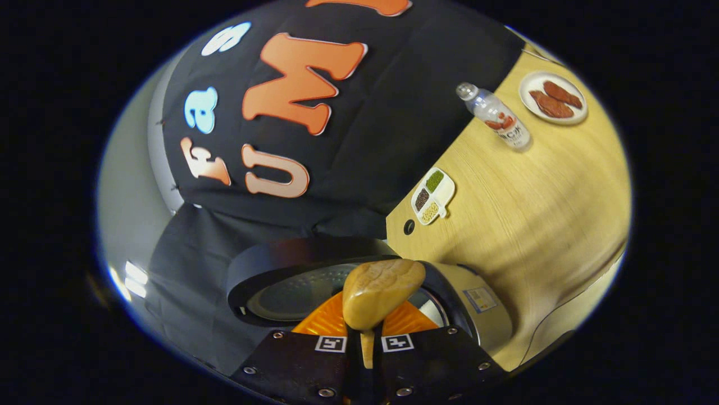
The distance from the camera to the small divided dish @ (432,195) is 0.498 m.
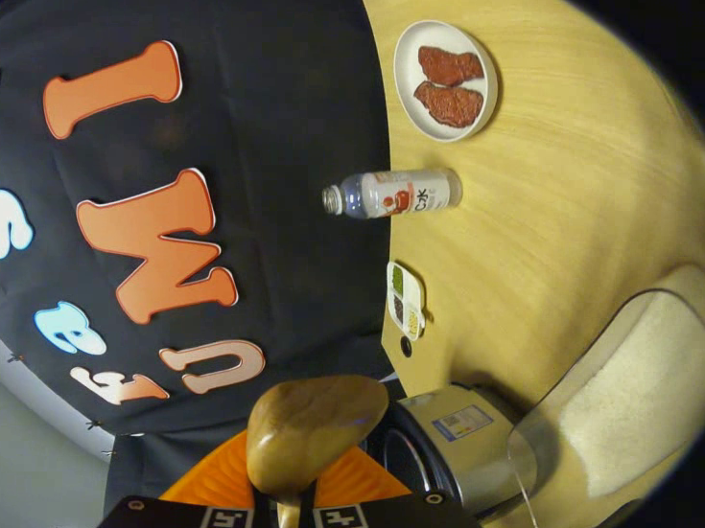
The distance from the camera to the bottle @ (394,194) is 0.377 m.
